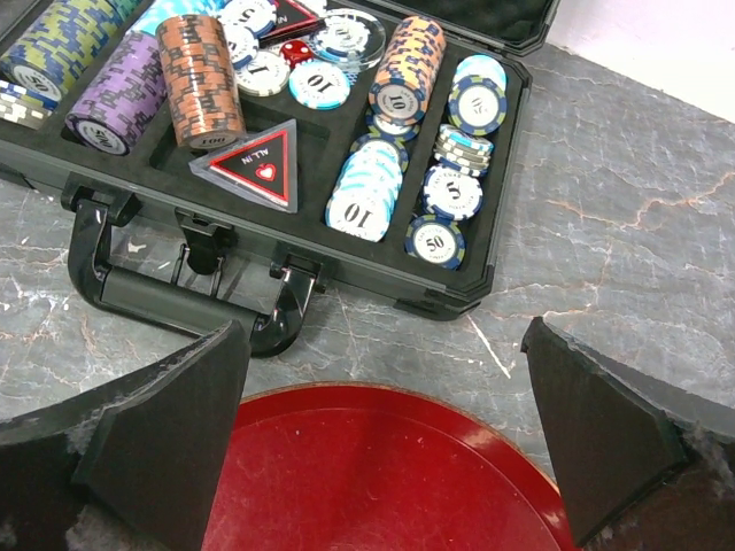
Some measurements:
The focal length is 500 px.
Prompt: How much is the distance from the spot at pixel (86,264) to the spot at pixel (385,261) in centimetres? Tell me briefly.
Response: Somewhere around 16.7 centimeters.

Prompt: Seen from the camera, which is farther off, the spot at pixel (131,302) or the spot at pixel (611,155)? Tell me briefly.
Response: The spot at pixel (611,155), I'd say.

Prompt: Tell me how far into the scene the spot at pixel (86,264) sits, measured from the camera. Measure in centimetres. Tell me briefly.
Response: That's 28.4 centimeters.

Prompt: Find the depth of the spot at pixel (35,106). Measure in centimetres. Tell me briefly.
Response: Around 28.9 centimeters.

